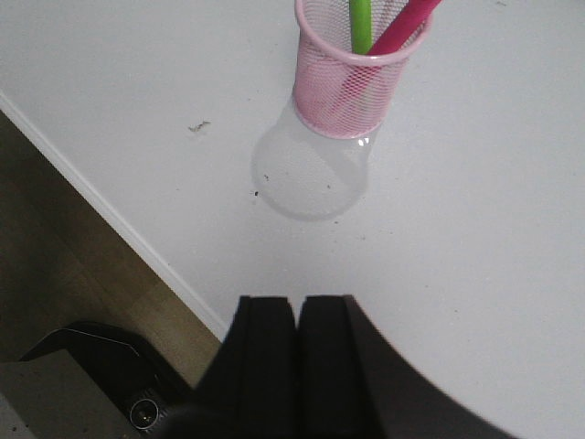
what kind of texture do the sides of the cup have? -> The sides are a fine mesh.
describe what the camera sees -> A black gripper is over a white tabletop with a pink mesh cup holding a green and a pink marker-like item, and a brown floor is visible past the table edge.
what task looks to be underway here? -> Probably handling markers and their holder
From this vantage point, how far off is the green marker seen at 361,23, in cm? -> 31.8
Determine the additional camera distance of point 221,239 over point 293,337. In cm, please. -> 23.2
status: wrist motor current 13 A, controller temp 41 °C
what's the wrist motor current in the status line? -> The wrist motor current is 13 A.
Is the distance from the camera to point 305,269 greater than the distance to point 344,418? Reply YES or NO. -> YES
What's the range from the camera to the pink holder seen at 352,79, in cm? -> 30.1
